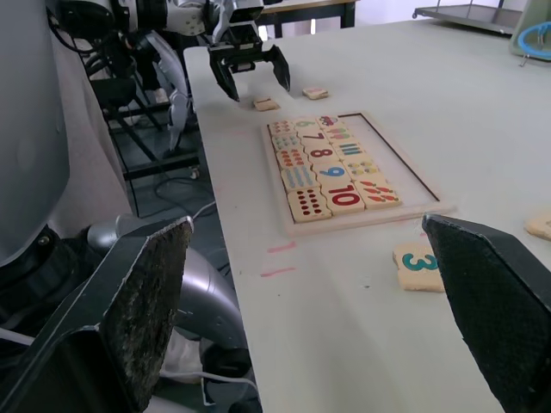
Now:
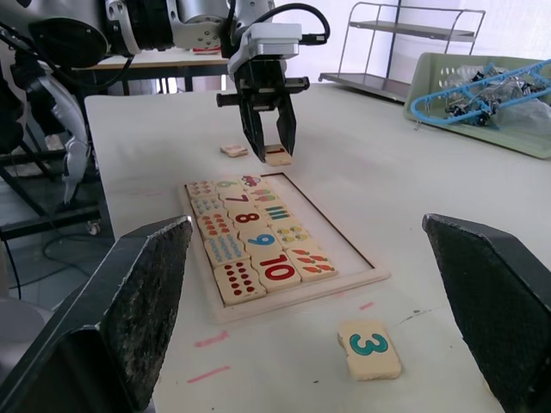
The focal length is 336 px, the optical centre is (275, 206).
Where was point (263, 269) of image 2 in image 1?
[330, 196]
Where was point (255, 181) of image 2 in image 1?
[332, 121]
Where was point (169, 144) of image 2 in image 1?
[255, 89]
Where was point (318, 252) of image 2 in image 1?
[384, 184]
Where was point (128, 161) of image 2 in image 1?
[220, 105]
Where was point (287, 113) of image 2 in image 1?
moved
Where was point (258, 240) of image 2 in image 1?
[329, 172]
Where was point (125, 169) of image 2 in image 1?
[217, 111]
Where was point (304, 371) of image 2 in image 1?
[357, 277]
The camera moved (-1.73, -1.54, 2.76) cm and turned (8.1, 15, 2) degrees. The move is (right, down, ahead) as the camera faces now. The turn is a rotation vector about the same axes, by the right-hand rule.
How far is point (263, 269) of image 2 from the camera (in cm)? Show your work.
Match in image 1: (330, 196)
Lens distortion: small
Without the rotation = (330, 196) rotated by (-8.1, -15, -2) degrees = (242, 243)
Disparity in y = 243 - 269 = -26 px
Pixels from centre = 243 - 206 = 37 px
Depth = (focal length * move down - pixels from centre * move ahead) / disparity = (336 * (-1.54) - 37 * 2.76) / (-26) = (-517.44 - 102.12) / (-26) = -619.56 / (-26) = 23.8 cm
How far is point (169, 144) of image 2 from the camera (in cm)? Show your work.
Match in image 1: (255, 89)
Lens distortion: small
Without the rotation = (255, 89) rotated by (-8.1, -15, -2) degrees = (162, 138)
Disparity in x = 162 - 169 = -7 px, too small to triangulate
Depth: about 47.4 cm
